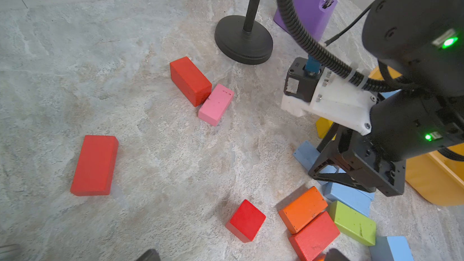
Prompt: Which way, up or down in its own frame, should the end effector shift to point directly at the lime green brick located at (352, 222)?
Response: down

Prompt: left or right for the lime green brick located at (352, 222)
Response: right

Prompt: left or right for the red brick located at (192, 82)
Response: left

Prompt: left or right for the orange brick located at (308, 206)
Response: right

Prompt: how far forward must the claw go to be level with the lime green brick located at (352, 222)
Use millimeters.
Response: approx. 106 mm

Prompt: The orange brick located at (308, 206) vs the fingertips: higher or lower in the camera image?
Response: higher

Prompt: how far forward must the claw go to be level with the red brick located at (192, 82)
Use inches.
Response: approx. 7.7 in

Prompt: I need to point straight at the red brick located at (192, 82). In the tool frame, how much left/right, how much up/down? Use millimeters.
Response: 68 mm to the left, then 47 mm up

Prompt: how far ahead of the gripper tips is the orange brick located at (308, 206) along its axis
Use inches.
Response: approx. 4.3 in

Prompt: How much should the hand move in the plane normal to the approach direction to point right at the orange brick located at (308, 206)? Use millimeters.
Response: 77 mm to the right, then 75 mm down

